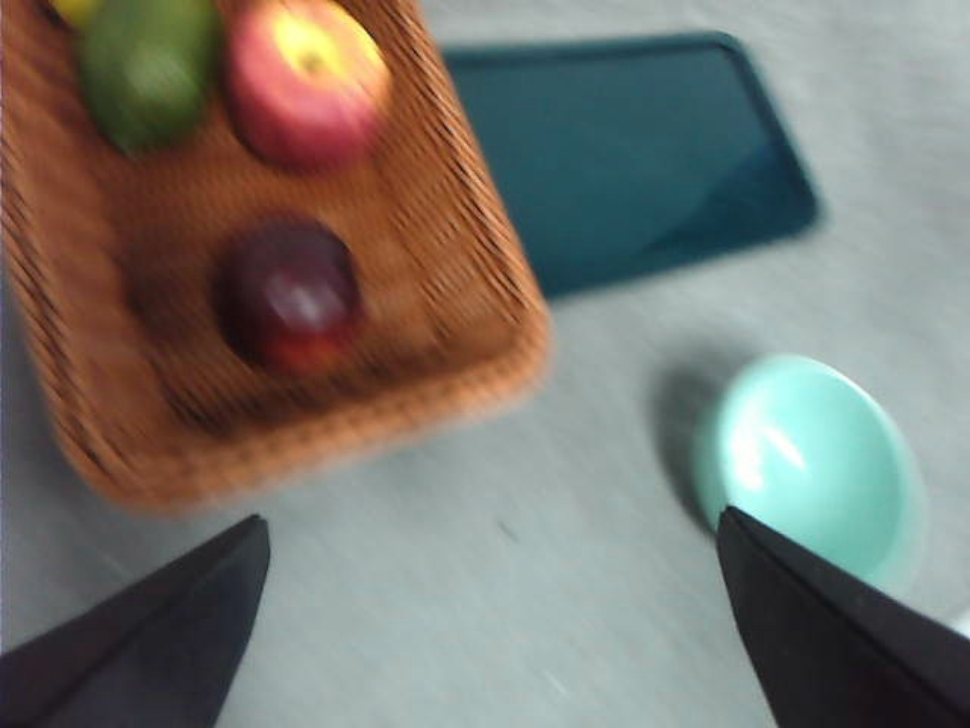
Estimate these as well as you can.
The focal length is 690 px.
Prompt: What lateral correction lines the TCP up with the wicker basket at (167, 420)? [centimeters] Use a full sentence.
Response: The sideways correction needed to align the end effector with the wicker basket at (167, 420) is 14.0 centimeters to the left.

Prompt: What lateral correction lines the TCP up with the pale green bowl at (796, 448)? [centimeters] Use a full sentence.
Response: The sideways correction needed to align the end effector with the pale green bowl at (796, 448) is 18.3 centimeters to the right.

Prompt: What's the approach-axis offset to the wicker basket at (167, 420) from the fingertips? [centimeters] Use a full sentence.
Response: The forward offset of the wicker basket at (167, 420) from the gripper's fingertips along the gripper's axis is 16.0 centimeters.

Prompt: How far must I push the gripper forward so the fingertips line up with the pale green bowl at (796, 448)? [centimeters] Use a full sentence.
Response: Looking down the gripper's axis, the fingertips are behind the pale green bowl at (796, 448) by 27.4 centimeters.

